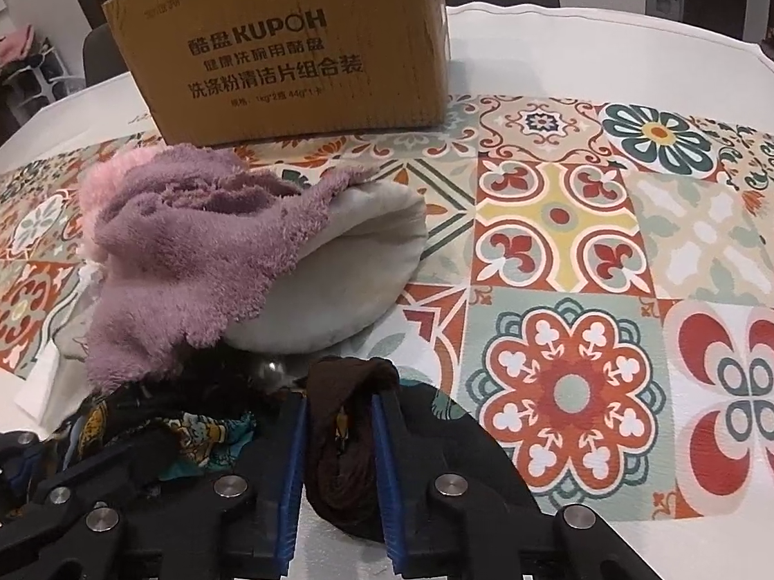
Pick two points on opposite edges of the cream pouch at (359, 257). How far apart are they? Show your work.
True span ≈ 8.8 cm
Endpoints: (281, 354), (414, 190)
Span in the image = √((414 - 281)² + (354 - 190)²) = 211 px
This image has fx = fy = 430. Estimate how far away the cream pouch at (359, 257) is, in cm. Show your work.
Depth = focal length · true span / span in the image = 430 · 8.8 / 211 = 17.9 cm
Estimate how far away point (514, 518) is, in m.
0.066
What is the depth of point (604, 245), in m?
0.180
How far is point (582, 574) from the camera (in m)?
0.049
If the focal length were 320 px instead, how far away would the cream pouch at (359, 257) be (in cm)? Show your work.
Depth = focal length · true span / span in the image = 320 · 8.8 / 211 = 13.3 cm
